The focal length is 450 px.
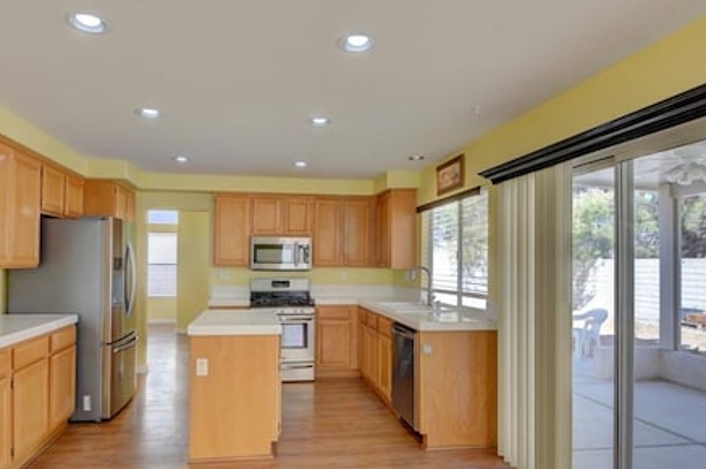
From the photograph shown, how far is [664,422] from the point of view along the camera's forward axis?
2588mm

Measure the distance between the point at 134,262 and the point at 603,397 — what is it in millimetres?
4241

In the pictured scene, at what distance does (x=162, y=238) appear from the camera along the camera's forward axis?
9530mm

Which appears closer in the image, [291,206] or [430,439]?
[430,439]

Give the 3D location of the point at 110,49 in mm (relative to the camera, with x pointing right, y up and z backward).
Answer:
(-1189, 901, -2117)

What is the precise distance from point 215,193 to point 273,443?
320cm

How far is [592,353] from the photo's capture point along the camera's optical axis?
2869 millimetres

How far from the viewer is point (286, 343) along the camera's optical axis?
5.25 metres

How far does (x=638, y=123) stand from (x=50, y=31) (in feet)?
9.00

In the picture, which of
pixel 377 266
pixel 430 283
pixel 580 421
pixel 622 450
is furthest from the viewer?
pixel 377 266

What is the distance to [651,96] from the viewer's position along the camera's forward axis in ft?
7.43

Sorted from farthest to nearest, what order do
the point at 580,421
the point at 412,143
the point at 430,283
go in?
the point at 430,283 > the point at 412,143 > the point at 580,421

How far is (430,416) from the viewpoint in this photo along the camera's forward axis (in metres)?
3.55

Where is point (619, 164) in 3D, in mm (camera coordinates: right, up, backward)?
(1426, 377, -2606)

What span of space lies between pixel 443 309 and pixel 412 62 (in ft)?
8.94

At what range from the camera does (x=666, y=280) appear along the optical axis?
2424 millimetres

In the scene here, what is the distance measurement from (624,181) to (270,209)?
3998 millimetres

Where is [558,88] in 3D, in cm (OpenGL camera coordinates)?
(118, 85, -279)

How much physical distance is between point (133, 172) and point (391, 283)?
11.7ft

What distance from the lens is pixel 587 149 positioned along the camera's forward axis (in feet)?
8.58

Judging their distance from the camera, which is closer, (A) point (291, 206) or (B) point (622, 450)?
(B) point (622, 450)

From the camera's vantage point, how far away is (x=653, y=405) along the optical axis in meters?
2.55
